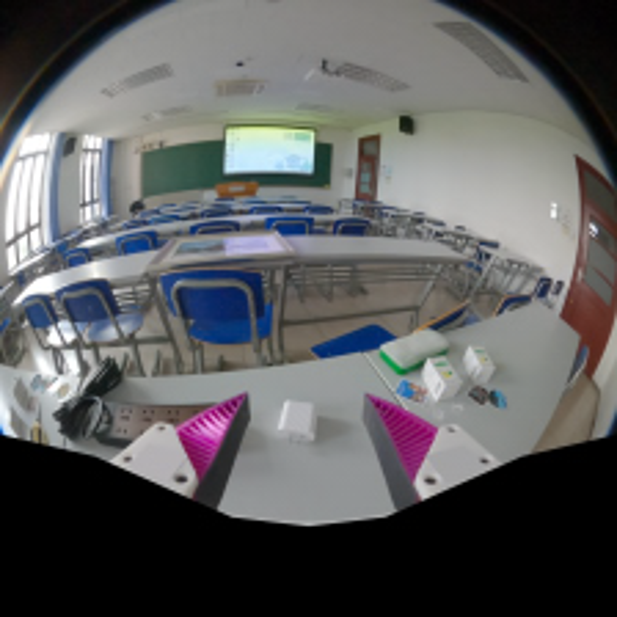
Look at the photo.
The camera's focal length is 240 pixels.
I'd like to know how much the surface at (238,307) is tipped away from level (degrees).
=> 83
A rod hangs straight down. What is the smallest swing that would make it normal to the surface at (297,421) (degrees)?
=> 11
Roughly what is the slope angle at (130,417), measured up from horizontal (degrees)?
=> 6
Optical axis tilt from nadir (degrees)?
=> 60
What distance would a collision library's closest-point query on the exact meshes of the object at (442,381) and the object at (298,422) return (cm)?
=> 21.2
